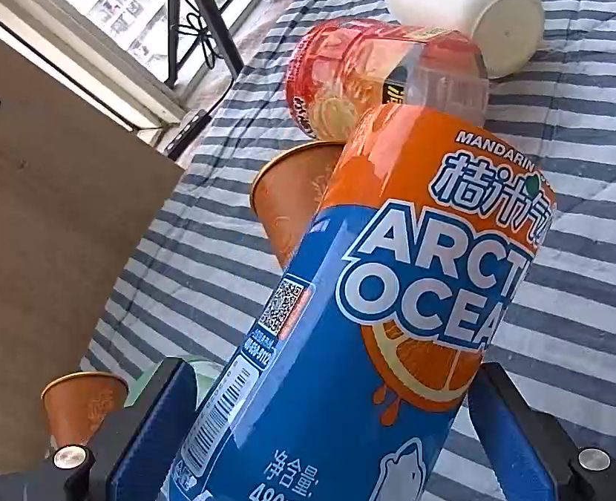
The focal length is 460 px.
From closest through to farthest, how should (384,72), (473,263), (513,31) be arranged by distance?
(473,263) < (384,72) < (513,31)

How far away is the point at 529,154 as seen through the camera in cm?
22.7

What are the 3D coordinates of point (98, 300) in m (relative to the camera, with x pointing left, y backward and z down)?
(0.217, -0.436, 0.052)

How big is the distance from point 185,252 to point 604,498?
352mm

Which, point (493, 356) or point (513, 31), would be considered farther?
point (513, 31)

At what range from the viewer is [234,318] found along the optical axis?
304 millimetres

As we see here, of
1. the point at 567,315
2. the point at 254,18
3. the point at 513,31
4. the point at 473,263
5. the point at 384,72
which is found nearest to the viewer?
the point at 473,263

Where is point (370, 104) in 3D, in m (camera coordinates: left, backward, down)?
(-0.031, -0.218, -0.073)

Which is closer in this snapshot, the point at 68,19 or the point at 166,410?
the point at 166,410

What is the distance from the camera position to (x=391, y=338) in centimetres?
9.7

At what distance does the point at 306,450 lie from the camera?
0.302 feet

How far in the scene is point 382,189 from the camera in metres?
0.103

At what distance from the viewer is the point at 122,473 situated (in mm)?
77

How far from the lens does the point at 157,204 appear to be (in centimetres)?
45.9

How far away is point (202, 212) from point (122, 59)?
248 millimetres

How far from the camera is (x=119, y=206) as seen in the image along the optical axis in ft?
1.426

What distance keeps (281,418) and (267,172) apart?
16.3cm

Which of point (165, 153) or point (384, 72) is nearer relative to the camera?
point (384, 72)

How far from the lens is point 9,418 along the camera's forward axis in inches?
15.17

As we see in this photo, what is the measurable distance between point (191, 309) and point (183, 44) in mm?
353

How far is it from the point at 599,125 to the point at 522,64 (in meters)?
0.072

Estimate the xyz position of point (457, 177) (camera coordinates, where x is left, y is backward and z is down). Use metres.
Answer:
(-0.034, -0.099, -0.016)

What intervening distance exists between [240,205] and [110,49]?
11.17 inches
